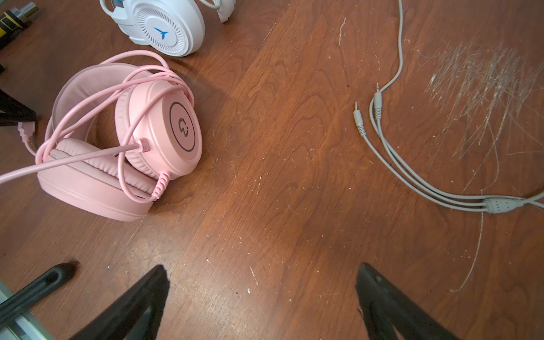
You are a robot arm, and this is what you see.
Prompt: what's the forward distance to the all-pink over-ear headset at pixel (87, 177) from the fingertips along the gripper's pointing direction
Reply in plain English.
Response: Counting only the direction the gripper points, the all-pink over-ear headset at pixel (87, 177) is ahead of the jaw tips by 3.2 in.

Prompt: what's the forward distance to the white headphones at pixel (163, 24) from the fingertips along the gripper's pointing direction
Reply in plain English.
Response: Counting only the direction the gripper points, the white headphones at pixel (163, 24) is ahead of the jaw tips by 9.3 in.

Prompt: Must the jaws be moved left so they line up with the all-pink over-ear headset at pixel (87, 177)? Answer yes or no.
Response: Yes

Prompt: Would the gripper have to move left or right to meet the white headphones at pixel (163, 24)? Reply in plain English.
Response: For alignment with the white headphones at pixel (163, 24), the direction of travel is left.

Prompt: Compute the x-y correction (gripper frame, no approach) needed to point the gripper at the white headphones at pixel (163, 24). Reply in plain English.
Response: The in-plane displacement from the gripper axis to the white headphones at pixel (163, 24) amounts to 4.8 in left and 5.1 in up.

